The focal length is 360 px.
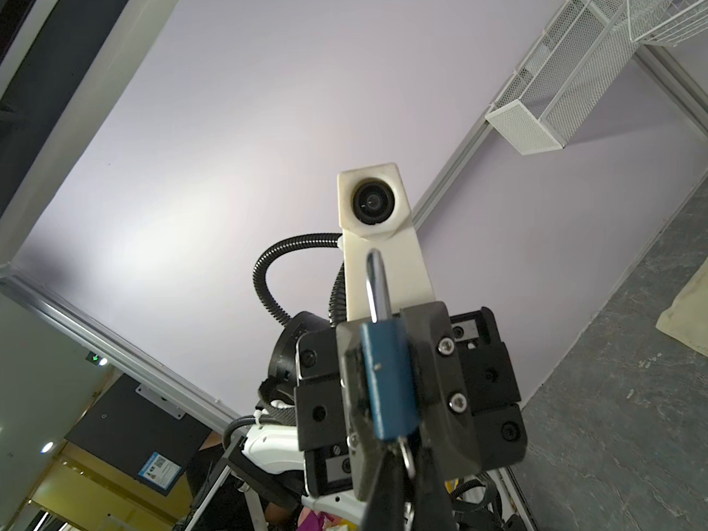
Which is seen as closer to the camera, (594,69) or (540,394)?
(594,69)

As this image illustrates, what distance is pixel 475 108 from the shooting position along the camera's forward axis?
25.70 inches

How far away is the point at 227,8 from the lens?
66.2cm

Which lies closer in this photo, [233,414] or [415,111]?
[415,111]

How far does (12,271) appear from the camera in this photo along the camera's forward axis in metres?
0.76

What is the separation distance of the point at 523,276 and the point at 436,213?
0.695 feet

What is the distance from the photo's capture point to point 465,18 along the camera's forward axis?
634 mm

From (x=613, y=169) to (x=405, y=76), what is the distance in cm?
43.9

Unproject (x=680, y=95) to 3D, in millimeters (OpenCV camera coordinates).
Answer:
(624, -304, 608)

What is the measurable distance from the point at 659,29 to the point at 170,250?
826mm

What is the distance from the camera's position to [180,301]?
2.459 ft

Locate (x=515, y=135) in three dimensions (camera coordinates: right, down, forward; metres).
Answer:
(0.284, -0.212, 0.598)

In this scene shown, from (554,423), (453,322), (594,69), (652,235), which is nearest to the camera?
(453,322)

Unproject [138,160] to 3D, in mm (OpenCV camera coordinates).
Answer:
(-377, -177, 713)

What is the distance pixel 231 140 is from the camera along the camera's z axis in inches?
27.39

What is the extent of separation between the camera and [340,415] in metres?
0.17

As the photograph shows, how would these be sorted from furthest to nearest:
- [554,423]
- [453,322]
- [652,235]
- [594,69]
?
[652,235]
[554,423]
[594,69]
[453,322]

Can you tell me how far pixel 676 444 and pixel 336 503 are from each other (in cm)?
42.0

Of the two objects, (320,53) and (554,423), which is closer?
(554,423)

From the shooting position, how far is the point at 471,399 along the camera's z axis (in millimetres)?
162

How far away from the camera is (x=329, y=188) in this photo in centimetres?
69.5

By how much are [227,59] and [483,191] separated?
0.51 meters

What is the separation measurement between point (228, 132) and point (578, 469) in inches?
30.57
